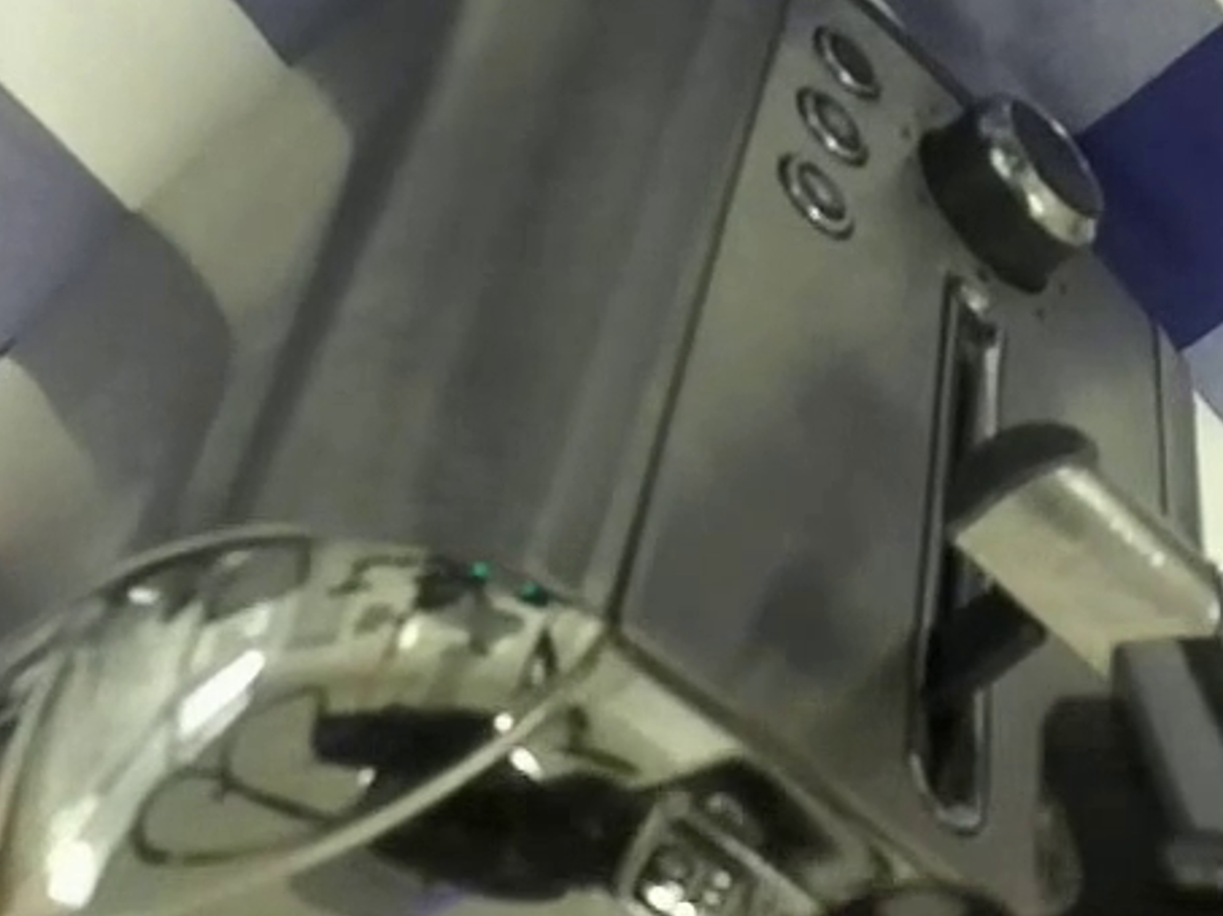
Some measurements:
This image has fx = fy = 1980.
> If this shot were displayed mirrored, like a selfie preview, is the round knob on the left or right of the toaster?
left
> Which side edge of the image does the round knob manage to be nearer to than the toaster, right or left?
right
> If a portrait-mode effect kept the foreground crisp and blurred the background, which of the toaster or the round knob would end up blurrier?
the round knob
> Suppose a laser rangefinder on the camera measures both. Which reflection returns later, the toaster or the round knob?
the round knob
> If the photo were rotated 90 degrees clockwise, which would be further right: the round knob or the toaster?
the round knob
